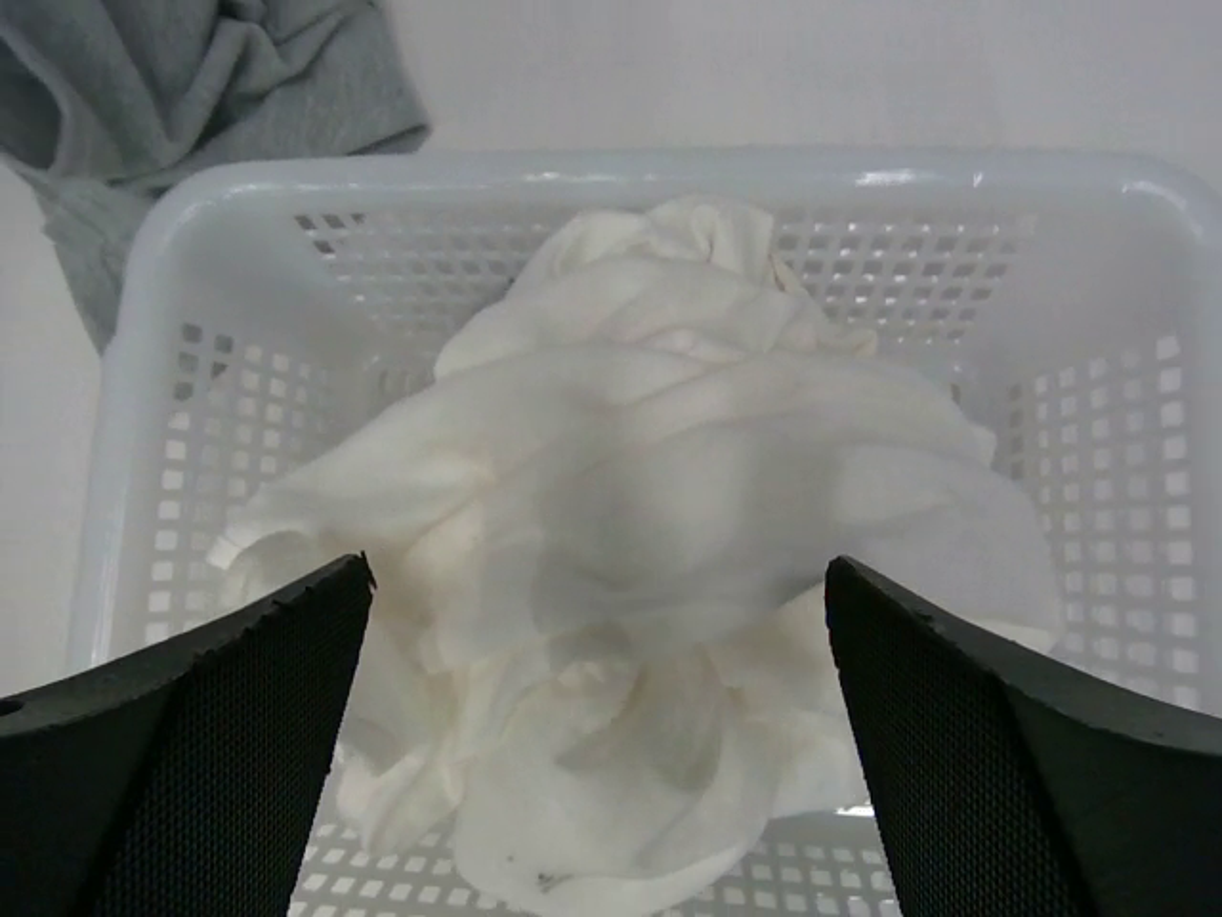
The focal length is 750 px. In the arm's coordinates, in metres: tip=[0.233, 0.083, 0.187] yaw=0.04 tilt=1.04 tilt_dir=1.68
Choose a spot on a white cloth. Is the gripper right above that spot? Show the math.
White cloth: pixel (600, 524)
Where the gripper would land: (613, 571)
Offset right in the image: about -0.004 m
Offset up in the image: about 0.012 m
Image right, in the arm's axes = (cos(yaw), sin(yaw)) = (cos(0.04), sin(0.04)) = (0.999, 0.040)
Image up, in the arm's axes = (-sin(yaw), cos(yaw)) = (-0.040, 0.999)
Move = offset right * image right + offset up * image up = -0.004 * (0.999, 0.040) + 0.012 * (-0.040, 0.999) = (-0.004, 0.012) m
Target = tip + move = (0.233, 0.083) + (-0.004, 0.012) = (0.229, 0.095) m
Distance to move = sqrt((-0.004)^2 + 0.012^2) = 0.013 m
Lined up (within 0.02 m)? 0.013 < 0.02, so yes
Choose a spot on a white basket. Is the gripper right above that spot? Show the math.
White basket: pixel (294, 295)
Where the gripper would land: (613, 571)
Offset right in the image: about -0.123 m
Offset up in the image: about 0.101 m
Image right, in the arm's axes = (cos(yaw), sin(yaw)) = (cos(0.04), sin(0.04)) = (0.999, 0.040)
Image up, in the arm's axes = (-sin(yaw), cos(yaw)) = (-0.040, 0.999)
Move = offset right * image right + offset up * image up = -0.123 * (0.999, 0.040) + 0.101 * (-0.040, 0.999) = (-0.127, 0.096) m
Target = tip + move = (0.233, 0.083) + (-0.127, 0.096) = (0.106, 0.179) m
Distance to move = sqrt((-0.127)^2 + 0.096^2) = 0.159 m
Lined up (within 0.02 m)? 0.159 >= 0.02, so no
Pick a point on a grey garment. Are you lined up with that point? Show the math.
Grey garment: pixel (128, 96)
Where the gripper would land: (613, 571)
Offset right in the image: about -0.201 m
Offset up in the image: about 0.187 m
Image right, in the arm's axes = (cos(yaw), sin(yaw)) = (cos(0.04), sin(0.04)) = (0.999, 0.040)
Image up, in the arm's axes = (-sin(yaw), cos(yaw)) = (-0.040, 0.999)
Move = offset right * image right + offset up * image up = -0.201 * (0.999, 0.040) + 0.187 * (-0.040, 0.999) = (-0.208, 0.179) m
Target = tip + move = (0.233, 0.083) + (-0.208, 0.179) = (0.025, 0.262) m
Distance to move = sqrt((-0.208)^2 + 0.179^2) = 0.274 m
Lined up (within 0.02 m)? 0.274 >= 0.02, so no
